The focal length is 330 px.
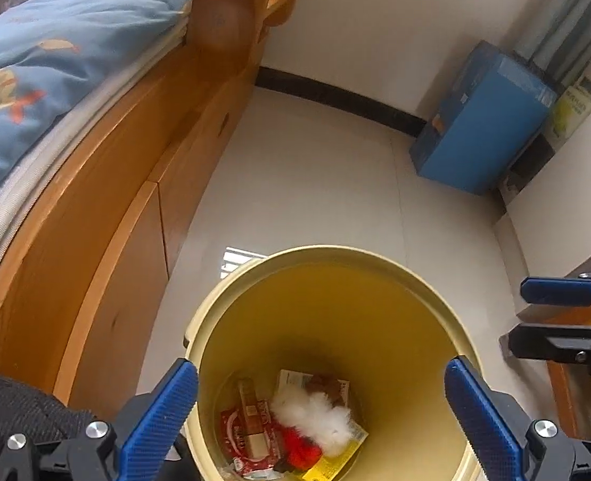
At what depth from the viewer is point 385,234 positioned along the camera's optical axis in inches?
29.53

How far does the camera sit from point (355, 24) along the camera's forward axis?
2.666 ft

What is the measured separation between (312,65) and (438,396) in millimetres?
973

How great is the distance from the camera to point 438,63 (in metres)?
0.859

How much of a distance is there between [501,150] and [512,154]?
0.145 ft

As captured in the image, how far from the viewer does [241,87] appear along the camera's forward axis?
28.61 inches

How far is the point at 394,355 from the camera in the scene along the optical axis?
38.0 cm

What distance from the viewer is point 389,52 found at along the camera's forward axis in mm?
866

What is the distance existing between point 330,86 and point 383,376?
0.898 meters

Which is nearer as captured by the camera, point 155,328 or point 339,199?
point 155,328

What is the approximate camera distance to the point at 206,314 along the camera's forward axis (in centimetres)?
24.6

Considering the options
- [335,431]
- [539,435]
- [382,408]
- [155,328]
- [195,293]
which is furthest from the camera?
[195,293]

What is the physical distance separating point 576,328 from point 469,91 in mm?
824

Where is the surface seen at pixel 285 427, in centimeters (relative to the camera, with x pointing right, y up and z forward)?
(-1.9, -25.9, 40.5)

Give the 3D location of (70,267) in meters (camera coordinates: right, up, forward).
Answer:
(-0.190, -0.018, 0.227)

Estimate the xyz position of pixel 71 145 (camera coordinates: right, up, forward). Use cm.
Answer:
(-18.3, 8.1, 21.4)

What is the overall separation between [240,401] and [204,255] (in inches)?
10.96

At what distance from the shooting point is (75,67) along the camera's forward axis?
21.1 cm

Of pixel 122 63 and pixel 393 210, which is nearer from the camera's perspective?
pixel 122 63

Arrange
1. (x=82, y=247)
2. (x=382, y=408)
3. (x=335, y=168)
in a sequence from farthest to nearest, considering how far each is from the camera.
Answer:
(x=335, y=168), (x=382, y=408), (x=82, y=247)

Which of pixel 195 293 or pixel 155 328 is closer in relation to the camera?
pixel 155 328

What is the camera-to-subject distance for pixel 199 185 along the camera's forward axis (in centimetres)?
61.2

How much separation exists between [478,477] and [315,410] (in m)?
0.390
